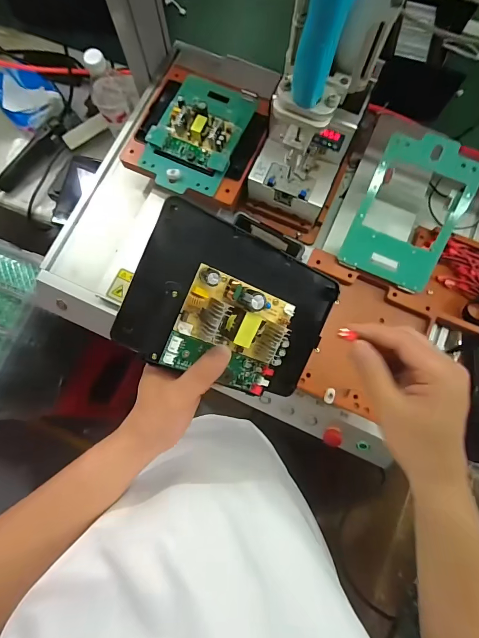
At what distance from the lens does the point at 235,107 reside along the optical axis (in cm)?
54.7

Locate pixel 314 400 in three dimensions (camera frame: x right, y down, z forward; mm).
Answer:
(118, 128, 533)

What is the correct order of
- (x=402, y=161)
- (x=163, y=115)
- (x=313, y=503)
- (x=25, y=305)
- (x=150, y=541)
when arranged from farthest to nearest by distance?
(x=313, y=503) > (x=25, y=305) > (x=163, y=115) > (x=402, y=161) > (x=150, y=541)

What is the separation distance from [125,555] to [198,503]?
0.08 m

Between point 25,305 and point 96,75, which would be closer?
point 96,75

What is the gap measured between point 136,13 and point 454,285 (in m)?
0.66

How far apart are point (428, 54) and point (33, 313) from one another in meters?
0.97

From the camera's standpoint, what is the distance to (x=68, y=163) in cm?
73.9

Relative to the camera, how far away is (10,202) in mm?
743

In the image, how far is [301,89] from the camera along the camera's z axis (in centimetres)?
32.6

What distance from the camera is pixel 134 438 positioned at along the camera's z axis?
29.9cm

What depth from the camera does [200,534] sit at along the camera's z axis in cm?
27.9

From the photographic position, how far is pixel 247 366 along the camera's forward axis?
0.31m

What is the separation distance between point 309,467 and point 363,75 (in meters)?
0.94

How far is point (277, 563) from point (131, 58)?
0.74 meters

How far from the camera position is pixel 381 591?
0.58 metres

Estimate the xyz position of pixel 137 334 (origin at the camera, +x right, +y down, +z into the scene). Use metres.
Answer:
(-0.082, 0.013, 0.272)

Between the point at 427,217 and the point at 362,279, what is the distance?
189 mm

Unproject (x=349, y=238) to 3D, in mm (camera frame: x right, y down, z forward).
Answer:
(159, -116, 489)

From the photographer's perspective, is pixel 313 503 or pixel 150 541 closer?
pixel 150 541

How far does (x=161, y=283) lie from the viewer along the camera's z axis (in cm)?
27.3

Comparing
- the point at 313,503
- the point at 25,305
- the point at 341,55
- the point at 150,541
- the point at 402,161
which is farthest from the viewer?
the point at 313,503

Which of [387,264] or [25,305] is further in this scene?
[25,305]
